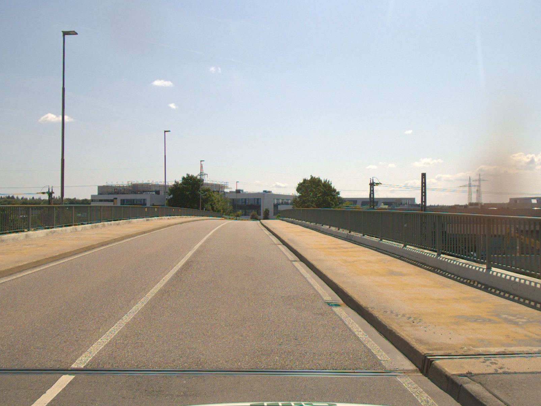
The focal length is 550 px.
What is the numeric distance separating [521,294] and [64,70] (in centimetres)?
2130

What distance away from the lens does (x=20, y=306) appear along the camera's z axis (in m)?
7.87

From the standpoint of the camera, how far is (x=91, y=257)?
48.2 ft

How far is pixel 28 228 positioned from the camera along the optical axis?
63.0ft

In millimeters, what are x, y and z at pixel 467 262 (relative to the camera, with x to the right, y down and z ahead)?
(3794, 1090, 10550)

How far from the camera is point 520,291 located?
840cm

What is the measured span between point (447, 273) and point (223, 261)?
233 inches

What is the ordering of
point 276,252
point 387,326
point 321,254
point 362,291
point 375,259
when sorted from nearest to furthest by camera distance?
point 387,326 → point 362,291 → point 375,259 → point 321,254 → point 276,252

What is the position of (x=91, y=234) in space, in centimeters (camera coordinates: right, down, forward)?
(-718, 122, 2184)

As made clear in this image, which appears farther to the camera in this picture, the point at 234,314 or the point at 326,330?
the point at 234,314

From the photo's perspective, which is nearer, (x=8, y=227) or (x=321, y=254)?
(x=321, y=254)

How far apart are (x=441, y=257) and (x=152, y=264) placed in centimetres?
670

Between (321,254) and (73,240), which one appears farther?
(73,240)

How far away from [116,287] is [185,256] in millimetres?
5594

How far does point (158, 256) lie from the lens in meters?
15.0

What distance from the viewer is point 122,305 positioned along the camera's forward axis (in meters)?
8.02

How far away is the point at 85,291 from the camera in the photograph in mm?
9223

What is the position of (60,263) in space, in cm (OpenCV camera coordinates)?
(-504, 139, 1302)

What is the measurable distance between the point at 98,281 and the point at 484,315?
6.98 metres

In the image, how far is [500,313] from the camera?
277 inches

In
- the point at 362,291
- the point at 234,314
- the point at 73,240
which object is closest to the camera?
the point at 234,314

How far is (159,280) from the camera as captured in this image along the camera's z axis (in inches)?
415

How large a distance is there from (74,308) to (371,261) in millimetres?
7509
